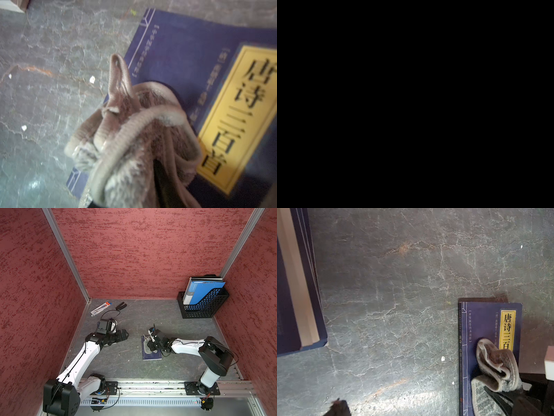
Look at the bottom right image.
### The book at pixel (486,319): left or right of the hand?
right

### Report the distance the book at pixel (486,319) lies ahead of the fingertips along the gripper's heading.
19.1 cm

